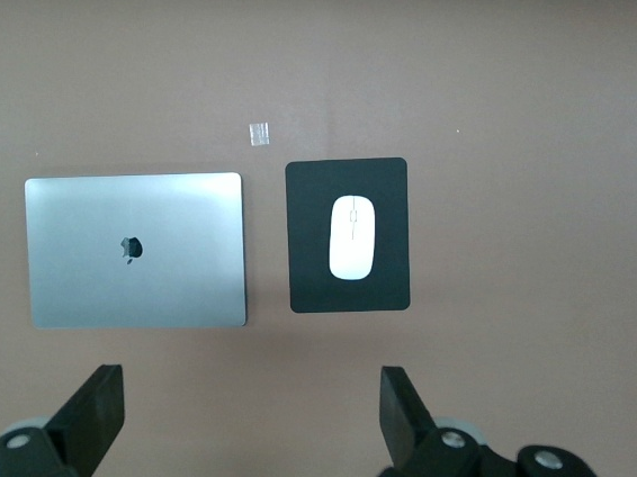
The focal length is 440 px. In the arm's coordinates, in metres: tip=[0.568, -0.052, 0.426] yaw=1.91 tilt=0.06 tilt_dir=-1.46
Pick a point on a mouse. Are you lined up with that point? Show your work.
Mouse: at (352, 212)
Spot straight below the gripper: (293, 234)
Offset right in the picture ≈ 0.080 m
Offset up in the picture ≈ 0.029 m
Picture right, in the arm's axes = (cos(yaw), sin(yaw)) = (cos(1.91), sin(1.91)) = (-0.333, 0.943)
Picture up, in the arm's axes = (-sin(yaw), cos(yaw)) = (-0.943, -0.333)
Move = offset right * picture right + offset up * picture up = 0.080 * (-0.333, 0.943) + 0.029 * (-0.943, -0.333) = (-0.054, 0.066) m
Target = tip + move = (0.568, -0.052) + (-0.054, 0.066) = (0.514, 0.014) m
Distance to move = sqrt((-0.054)^2 + 0.066^2) = 0.085 m
Lined up (within 0.02 m)? 0.085 >= 0.02, so no
